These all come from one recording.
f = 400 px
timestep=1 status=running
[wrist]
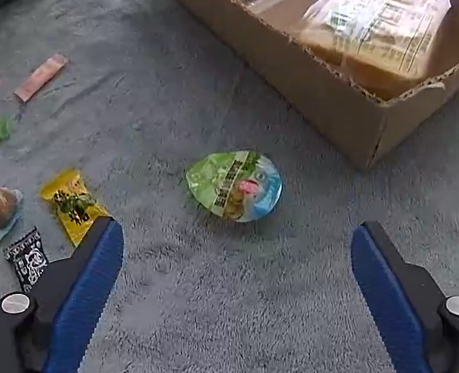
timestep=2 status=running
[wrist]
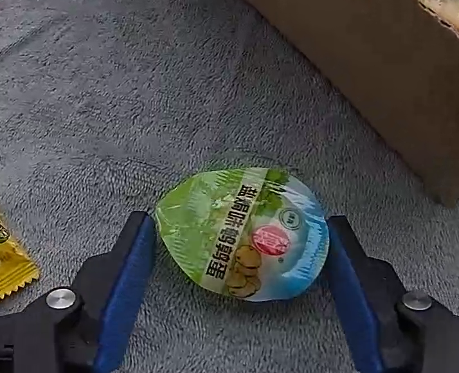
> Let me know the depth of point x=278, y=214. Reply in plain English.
About 11.1 centimeters.
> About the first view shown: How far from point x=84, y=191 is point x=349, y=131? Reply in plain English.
That's roughly 15.5 centimeters.
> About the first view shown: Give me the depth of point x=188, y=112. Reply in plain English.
Depth: 25.0 centimeters.
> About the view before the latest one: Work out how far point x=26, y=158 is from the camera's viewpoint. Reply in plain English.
25.0 centimeters from the camera.
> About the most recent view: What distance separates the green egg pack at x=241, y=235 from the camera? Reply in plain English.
10.9 centimeters.
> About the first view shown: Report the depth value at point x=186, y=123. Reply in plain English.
It's about 24.7 centimeters away.
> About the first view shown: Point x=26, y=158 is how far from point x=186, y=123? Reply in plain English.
Roughly 11.7 centimeters.
